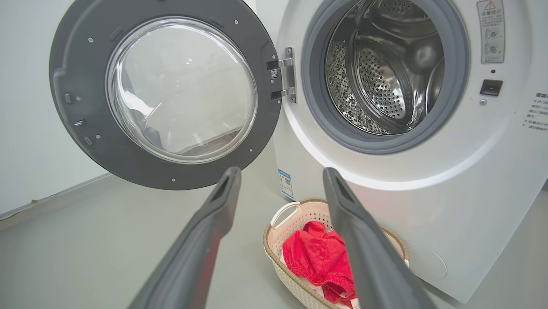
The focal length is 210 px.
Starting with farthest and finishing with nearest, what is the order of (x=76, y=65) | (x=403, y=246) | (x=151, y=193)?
1. (x=151, y=193)
2. (x=403, y=246)
3. (x=76, y=65)

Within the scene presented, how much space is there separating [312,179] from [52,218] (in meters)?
1.106

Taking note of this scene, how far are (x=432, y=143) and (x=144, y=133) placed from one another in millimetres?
510

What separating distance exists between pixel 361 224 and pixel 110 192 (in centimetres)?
122.0

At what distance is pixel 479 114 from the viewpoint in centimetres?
29.3

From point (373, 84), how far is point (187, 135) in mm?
623

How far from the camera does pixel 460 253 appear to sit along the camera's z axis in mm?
380

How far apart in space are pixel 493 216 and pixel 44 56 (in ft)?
4.145

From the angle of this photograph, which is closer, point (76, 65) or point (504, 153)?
point (504, 153)

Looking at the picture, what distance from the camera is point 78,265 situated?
653mm

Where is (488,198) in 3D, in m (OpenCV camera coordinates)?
(0.335, 0.070, 0.311)

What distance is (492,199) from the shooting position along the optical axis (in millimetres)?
307

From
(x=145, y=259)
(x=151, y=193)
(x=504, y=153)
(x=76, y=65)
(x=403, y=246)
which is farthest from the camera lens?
(x=151, y=193)

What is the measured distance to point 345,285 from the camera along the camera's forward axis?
428 millimetres

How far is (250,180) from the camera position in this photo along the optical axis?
0.959 meters

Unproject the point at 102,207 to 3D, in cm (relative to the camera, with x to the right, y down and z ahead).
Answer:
(-73.1, 23.4, 90.2)

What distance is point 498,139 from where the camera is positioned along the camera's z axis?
0.904 feet

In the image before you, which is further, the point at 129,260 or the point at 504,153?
the point at 129,260

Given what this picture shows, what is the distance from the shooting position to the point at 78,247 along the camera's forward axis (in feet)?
2.355

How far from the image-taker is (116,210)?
86.6cm

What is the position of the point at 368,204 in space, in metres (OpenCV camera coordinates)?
(0.231, 0.120, 0.498)

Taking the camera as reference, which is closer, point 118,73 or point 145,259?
point 118,73

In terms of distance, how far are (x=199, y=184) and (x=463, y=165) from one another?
0.526m
